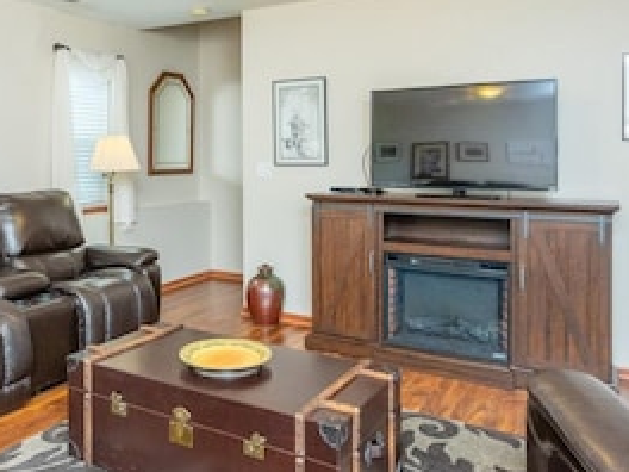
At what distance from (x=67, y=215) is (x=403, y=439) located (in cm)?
262

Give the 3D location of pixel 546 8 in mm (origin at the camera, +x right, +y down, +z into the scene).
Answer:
(1416, -1440, 4012)

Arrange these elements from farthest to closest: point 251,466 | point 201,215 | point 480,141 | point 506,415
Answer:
1. point 201,215
2. point 480,141
3. point 506,415
4. point 251,466

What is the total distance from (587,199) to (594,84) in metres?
0.69

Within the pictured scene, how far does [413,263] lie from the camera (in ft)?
13.7

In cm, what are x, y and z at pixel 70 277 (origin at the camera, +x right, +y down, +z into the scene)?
(-156, 25, 387)

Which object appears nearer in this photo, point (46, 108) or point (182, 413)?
point (182, 413)

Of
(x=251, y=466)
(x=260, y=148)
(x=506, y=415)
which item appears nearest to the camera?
(x=251, y=466)

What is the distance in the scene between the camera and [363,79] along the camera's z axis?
456 centimetres

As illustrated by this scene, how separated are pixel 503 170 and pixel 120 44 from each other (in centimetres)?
341

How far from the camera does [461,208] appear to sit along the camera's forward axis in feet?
12.8

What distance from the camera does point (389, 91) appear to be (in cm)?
425

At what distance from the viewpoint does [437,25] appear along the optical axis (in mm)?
4295

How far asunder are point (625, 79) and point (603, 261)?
1104mm

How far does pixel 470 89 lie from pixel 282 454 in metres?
2.69

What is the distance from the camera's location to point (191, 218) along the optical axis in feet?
20.5

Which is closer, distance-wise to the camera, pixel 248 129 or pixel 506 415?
pixel 506 415

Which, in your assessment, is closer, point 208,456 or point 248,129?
point 208,456

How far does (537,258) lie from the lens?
3.78 metres

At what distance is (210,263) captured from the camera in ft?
21.6

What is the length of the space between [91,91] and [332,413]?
392cm

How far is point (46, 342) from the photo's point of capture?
10.6ft

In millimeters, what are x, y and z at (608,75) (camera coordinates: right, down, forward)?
(1713, -987, 3942)
